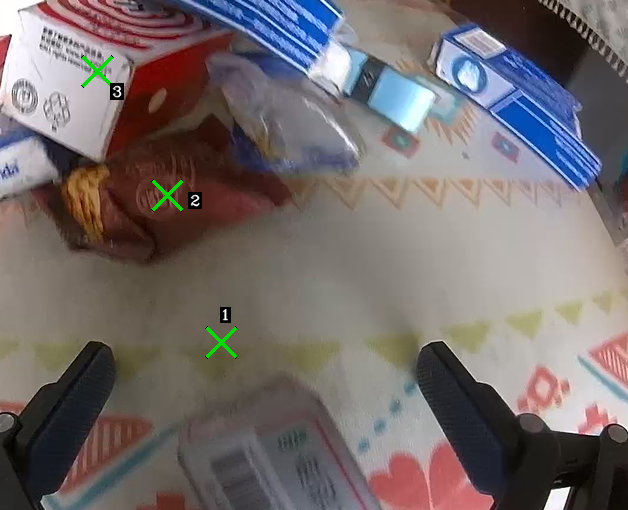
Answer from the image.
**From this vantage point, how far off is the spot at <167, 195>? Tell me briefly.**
Approximately 0.109 meters.

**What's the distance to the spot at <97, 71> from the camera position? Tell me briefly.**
Close to 0.080 meters.

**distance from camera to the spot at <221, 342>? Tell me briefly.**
About 0.117 meters.

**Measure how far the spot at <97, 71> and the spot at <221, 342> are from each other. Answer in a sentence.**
That's roughly 0.096 meters.

